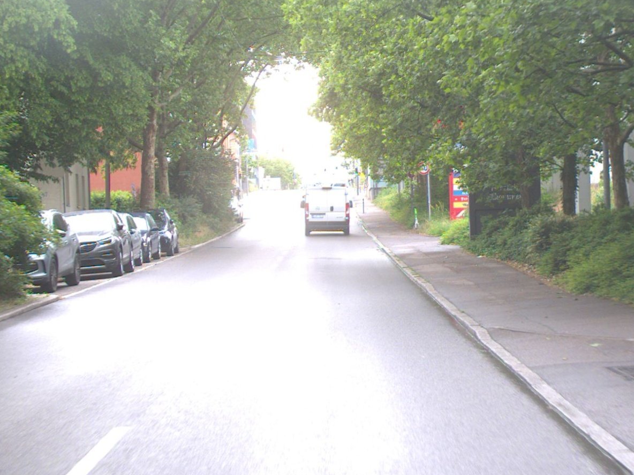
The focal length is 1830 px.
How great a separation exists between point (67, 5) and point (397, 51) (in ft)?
50.6

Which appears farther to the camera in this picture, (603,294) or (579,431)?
(603,294)

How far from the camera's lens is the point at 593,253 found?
3203 cm

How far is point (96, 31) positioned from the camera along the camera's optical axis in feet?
204

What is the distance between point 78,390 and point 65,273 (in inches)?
808

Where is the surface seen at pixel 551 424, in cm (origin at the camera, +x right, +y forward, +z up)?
(170, 1326, -135)

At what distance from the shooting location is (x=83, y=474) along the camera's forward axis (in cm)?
1088

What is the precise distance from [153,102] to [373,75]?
17.5m

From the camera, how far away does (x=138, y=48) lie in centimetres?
6402

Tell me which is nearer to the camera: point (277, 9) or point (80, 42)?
point (80, 42)

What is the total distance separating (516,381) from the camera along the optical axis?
16.6 m

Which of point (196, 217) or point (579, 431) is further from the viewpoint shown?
point (196, 217)

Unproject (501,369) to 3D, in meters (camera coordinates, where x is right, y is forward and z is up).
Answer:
(1.79, 17.76, -1.28)

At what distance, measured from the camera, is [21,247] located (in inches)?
1199

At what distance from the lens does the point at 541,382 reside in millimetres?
16344

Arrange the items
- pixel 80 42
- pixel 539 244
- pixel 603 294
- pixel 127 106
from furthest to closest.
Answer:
pixel 127 106 > pixel 80 42 > pixel 539 244 > pixel 603 294

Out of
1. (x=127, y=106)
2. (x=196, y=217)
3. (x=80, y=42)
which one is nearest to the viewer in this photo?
(x=80, y=42)

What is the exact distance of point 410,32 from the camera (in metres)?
39.2

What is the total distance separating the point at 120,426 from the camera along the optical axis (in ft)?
42.9

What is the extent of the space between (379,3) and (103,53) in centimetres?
1779

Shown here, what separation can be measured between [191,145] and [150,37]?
12.2 meters

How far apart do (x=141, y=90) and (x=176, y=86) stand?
6410 mm

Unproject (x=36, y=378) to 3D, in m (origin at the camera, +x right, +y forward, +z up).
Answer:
(-2.67, 17.46, -1.33)
